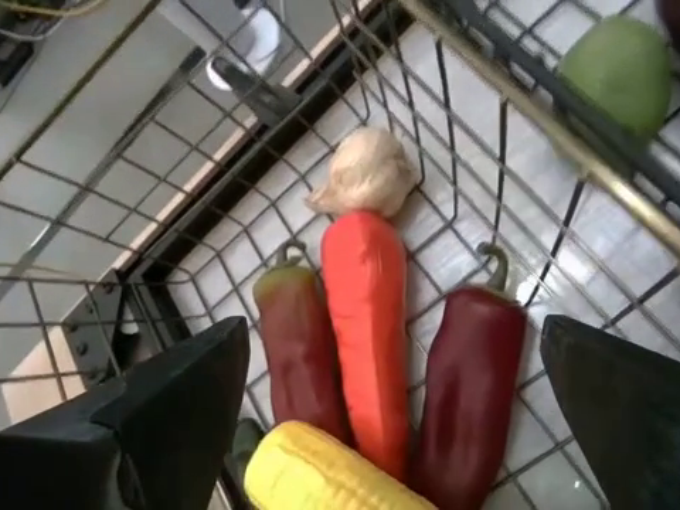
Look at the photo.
1. which direction should the robot hand go, and how much, to face the corn cob seen at (322, 468) straight on
Options: 2.3 cm to the left / 8.5 cm up | 2.3 cm to the left / 8.5 cm down | 2.3 cm to the right / 8.5 cm down | 2.3 cm to the right / 8.5 cm up
2.3 cm to the left / 8.5 cm down
2. Gripper pointing at the carrot seen at (366, 333) with under 3 cm of offset from its axis?
Options: Yes | No
No
3. Distance from the jaw tips to the corn cob seen at (322, 468) along the approach axis?
Options: 9.8 cm | 4.6 cm
4.6 cm
